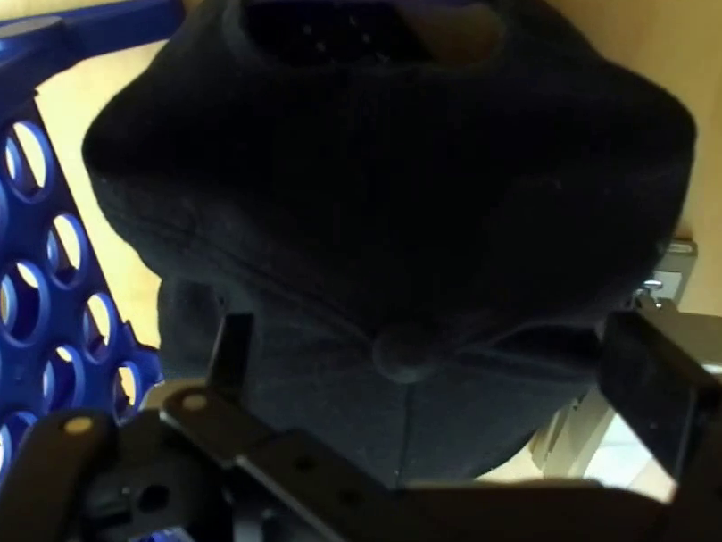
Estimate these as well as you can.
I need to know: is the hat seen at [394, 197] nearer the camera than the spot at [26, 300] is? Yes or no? yes
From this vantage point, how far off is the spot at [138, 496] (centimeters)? about 11.0 cm
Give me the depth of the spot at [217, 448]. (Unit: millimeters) about 99 mm
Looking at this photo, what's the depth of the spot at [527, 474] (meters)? about 0.364 m
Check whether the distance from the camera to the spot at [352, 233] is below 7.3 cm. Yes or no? no
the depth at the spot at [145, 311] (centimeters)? about 31.7 cm
